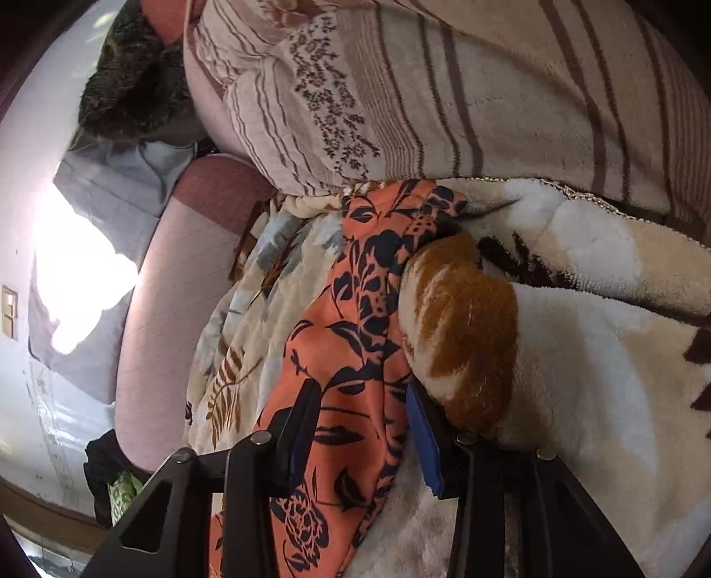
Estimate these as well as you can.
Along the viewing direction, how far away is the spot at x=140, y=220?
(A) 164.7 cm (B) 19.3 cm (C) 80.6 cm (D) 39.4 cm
D
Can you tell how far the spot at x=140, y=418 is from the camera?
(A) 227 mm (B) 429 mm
B
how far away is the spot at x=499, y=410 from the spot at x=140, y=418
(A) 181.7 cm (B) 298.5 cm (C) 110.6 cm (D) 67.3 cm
D
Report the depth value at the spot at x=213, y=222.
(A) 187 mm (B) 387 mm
B
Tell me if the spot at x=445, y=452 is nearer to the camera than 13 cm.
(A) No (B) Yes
B
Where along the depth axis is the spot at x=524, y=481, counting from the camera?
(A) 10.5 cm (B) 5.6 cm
B
